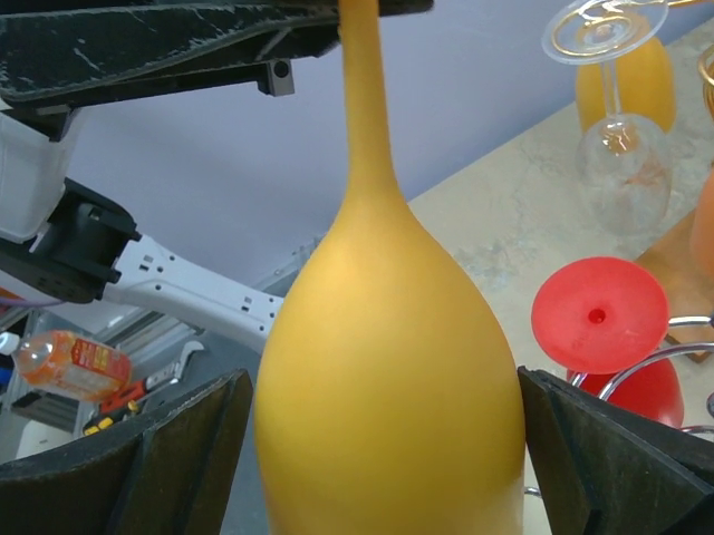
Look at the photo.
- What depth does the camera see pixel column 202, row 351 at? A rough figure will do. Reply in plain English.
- The distance from the camera to pixel column 202, row 351 is 33 in.
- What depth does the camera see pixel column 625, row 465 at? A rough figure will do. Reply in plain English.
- The distance from the camera to pixel column 625, row 465 is 3 in.
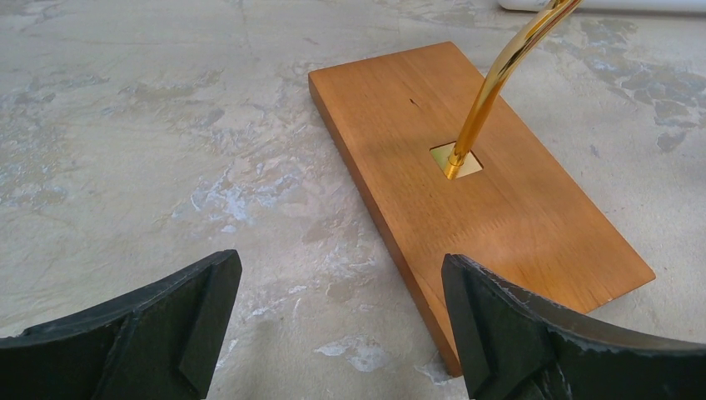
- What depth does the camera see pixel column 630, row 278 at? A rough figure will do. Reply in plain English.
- The distance from the camera to pixel column 630, row 278 is 7 in.
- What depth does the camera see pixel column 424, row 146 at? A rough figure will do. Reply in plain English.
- The distance from the camera to pixel column 424, row 146 is 9 in.
